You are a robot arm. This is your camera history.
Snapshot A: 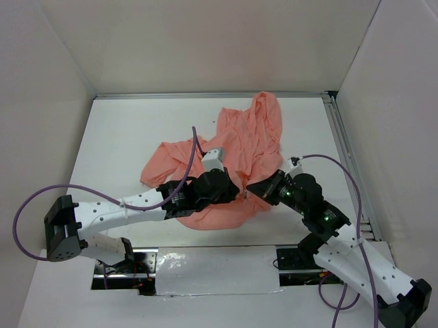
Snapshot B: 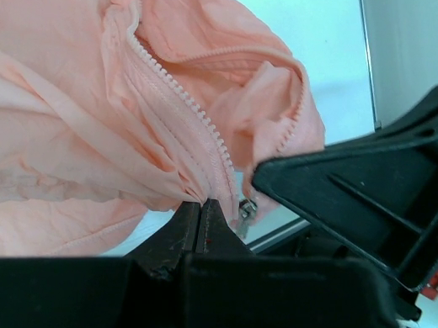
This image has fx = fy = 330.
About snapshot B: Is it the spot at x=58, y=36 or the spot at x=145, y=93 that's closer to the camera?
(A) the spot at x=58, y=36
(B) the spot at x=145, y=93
(B)
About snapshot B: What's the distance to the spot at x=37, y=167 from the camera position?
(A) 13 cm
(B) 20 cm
(B)
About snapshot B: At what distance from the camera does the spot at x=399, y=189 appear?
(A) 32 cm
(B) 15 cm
(B)
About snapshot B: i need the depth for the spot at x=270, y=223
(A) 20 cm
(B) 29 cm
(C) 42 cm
(C)
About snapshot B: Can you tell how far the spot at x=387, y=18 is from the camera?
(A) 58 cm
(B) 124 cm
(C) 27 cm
(A)
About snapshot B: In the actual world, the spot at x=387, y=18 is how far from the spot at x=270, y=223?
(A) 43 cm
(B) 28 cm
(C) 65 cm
(A)
